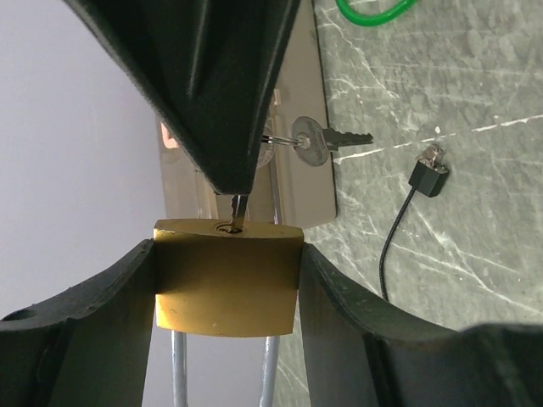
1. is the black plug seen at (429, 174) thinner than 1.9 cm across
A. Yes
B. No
B
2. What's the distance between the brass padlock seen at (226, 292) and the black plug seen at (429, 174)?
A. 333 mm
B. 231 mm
A
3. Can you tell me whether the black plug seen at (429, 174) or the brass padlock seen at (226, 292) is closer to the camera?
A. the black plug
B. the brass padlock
B
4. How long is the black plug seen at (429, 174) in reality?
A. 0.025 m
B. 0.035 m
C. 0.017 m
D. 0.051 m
D
